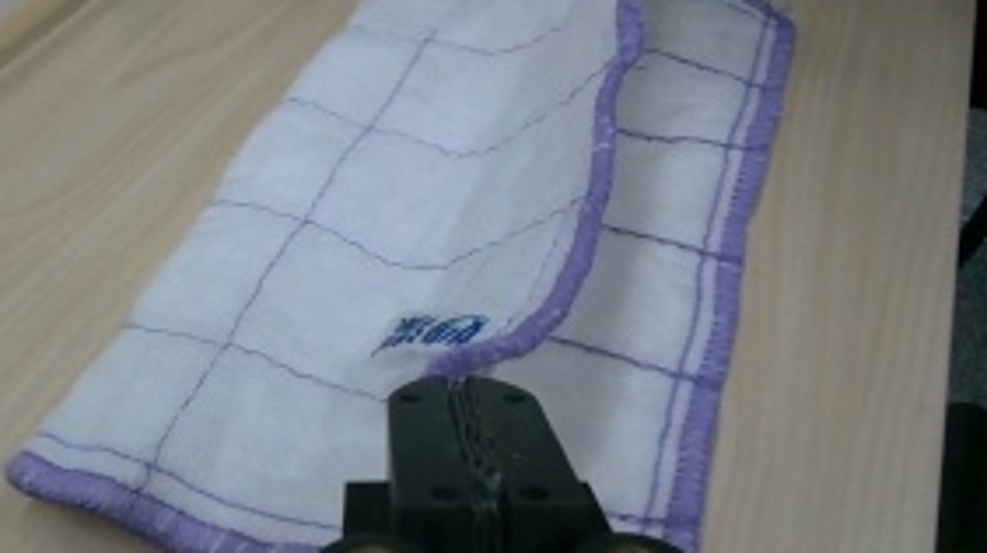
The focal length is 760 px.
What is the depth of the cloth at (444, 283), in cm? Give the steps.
Actual size: about 14.9 cm
Edge pixels: (188, 235), (728, 338)
Size in the image = sqrt((728 - 188)^2 + (338 - 235)^2) = 550 px
Depth = focal length * actual size / size in the image = 760 * 14.9 / 550 = 20.6 cm
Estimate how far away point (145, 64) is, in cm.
26.2
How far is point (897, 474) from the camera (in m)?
0.176
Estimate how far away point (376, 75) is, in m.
0.258
